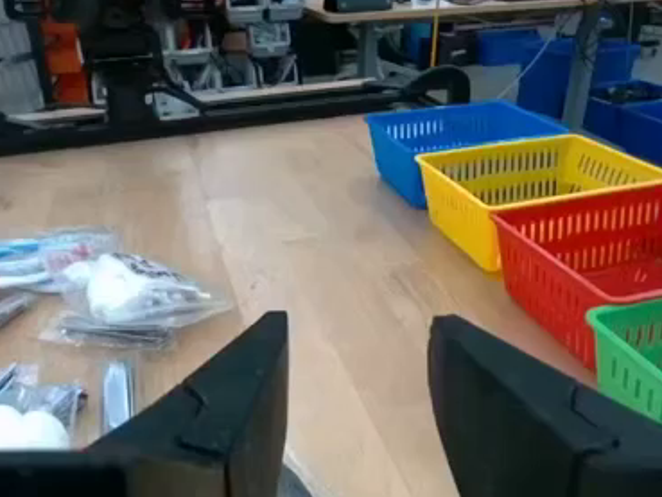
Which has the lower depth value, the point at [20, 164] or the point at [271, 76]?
The point at [20, 164], it seems.
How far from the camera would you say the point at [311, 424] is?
Somewhere near 292 millimetres.
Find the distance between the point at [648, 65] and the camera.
Its depth is about 4377 millimetres.
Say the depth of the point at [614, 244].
About 408 millimetres.
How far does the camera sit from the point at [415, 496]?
Depth: 256 millimetres.
